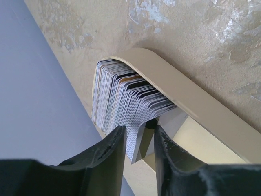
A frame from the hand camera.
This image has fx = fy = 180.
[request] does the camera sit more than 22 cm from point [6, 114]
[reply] Yep.
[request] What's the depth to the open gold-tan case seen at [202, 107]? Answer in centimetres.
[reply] 12.6 cm.
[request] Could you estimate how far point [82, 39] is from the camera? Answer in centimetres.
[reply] 24.4 cm.
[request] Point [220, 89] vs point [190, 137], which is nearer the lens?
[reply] Point [220, 89].
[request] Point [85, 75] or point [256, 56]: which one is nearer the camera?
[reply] Point [256, 56].
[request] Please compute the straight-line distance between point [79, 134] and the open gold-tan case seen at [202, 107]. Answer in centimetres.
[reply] 30.3 cm.
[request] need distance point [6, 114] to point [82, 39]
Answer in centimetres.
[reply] 18.8 cm.
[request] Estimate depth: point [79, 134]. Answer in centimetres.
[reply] 37.5 cm.
